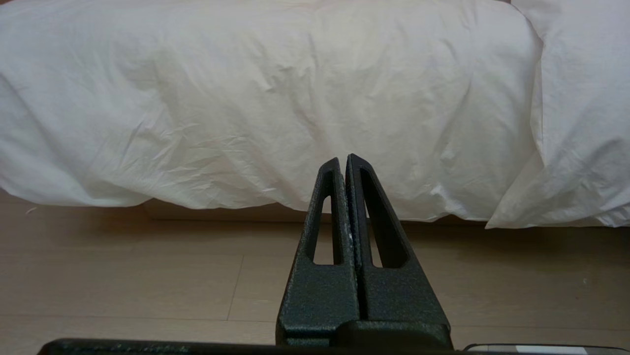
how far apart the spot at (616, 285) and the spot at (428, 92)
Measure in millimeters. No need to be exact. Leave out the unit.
737
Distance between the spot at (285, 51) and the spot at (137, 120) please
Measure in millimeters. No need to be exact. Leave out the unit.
337
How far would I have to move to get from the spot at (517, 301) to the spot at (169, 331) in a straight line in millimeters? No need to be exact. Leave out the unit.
854
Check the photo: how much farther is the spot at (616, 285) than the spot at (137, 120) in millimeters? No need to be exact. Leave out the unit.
168
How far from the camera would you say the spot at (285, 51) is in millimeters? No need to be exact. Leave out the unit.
634
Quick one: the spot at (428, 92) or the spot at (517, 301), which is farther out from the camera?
spot at (517, 301)
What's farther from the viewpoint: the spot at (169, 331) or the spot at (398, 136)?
spot at (169, 331)
